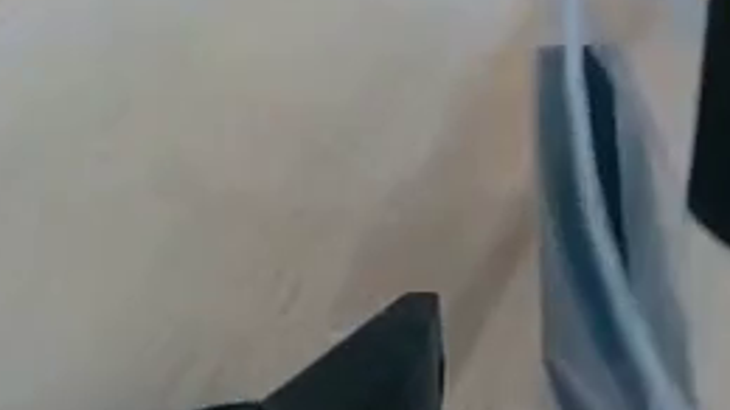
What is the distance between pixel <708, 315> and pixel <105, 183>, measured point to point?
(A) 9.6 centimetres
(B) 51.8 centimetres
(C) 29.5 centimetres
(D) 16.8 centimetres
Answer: D
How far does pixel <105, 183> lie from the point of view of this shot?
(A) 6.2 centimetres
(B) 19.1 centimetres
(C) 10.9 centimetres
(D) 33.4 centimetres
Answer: B
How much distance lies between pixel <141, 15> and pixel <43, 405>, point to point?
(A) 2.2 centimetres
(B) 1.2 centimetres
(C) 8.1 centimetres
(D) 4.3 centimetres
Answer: C
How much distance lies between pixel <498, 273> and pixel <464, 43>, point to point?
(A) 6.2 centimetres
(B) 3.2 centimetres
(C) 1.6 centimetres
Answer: A
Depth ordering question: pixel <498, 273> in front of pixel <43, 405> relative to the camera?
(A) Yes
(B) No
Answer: B
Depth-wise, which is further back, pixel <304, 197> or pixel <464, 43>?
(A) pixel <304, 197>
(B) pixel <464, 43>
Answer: B
